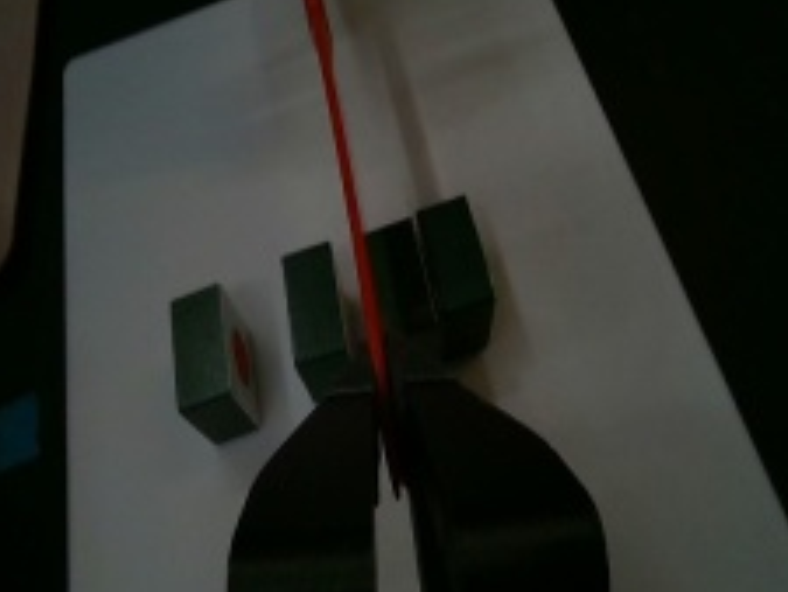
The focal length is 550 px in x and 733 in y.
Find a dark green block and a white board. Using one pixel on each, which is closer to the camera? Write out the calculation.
Dark green block: pixel (218, 390), depth: about 20.4 cm
White board: pixel (197, 145), depth: about 26.9 cm
Comparison: 20.4 < 26.9
Closer: dark green block
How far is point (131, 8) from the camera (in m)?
0.301
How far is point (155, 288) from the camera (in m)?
0.250
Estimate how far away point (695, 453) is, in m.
0.207
